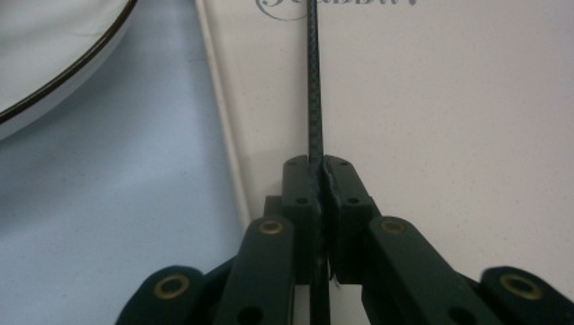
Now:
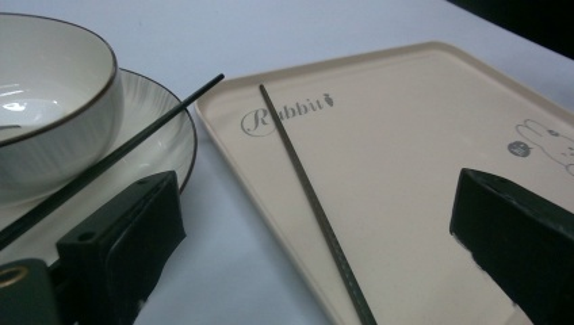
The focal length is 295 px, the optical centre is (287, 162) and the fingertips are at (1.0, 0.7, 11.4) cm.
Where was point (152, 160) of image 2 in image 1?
[71, 8]
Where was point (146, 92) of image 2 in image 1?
out of view
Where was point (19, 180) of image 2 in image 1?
out of view
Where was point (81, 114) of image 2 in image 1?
out of view
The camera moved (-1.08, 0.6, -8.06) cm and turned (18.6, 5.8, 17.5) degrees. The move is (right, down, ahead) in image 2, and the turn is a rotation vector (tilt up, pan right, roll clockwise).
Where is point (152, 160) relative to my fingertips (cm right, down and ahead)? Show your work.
Same point in image 1: (71, 8)
Lens distortion: small
Without the rotation = (71, 8) rotated by (-18.6, -5.8, -17.5) degrees = (17, 180)
Parallax in x = 17 − 152 = -135 px
Pixels from centre = 17 − 287 = -270 px
Depth = (focal length × move right − pixels from centre × move ahead) ÷ parallax = (295 × (-1.08) − (-270) × (-8.06)) ÷ (-135) = (-318.6 − 2176.2) ÷ (-135) = -2494.8 ÷ (-135) = 18.5 cm
Right of the camera = (x − centre x) × depth ÷ focal length = (152 − 287) × 18.5 ÷ 295 = -8.5 cm
Down from the camera = (y − centre y) × depth ÷ focal length = (160 − 162) × 18.5 ÷ 295 = -0.1 cm
Offset = (right, down, depth) − fingertips = (-8.5, -0.1, 18.5) − (1.0, 0.7, 11.4) = (-9.5, -0.8, 7.1) cm
Would the fingertips close on that exact spot? no
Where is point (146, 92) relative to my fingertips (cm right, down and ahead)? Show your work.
Same point in image 1: out of view, so can't triangulate
Depth ≈ 21.2 cm
Right of the camera = (x − centre x) × depth ÷ focal length = (146 − 287) × 21.2 ÷ 295 = -10.1 cm
Down from the camera = (y − centre y) × depth ÷ focal length = (92 − 162) × 21.2 ÷ 295 = -5.0 cm
Offset = (right, down, depth) − fingertips = (-10.1, -5.0, 21.2) − (1.0, 0.7, 11.4) = (-11.1, -5.7, 9.8) cm
Would the fingertips close on that exact spot? no
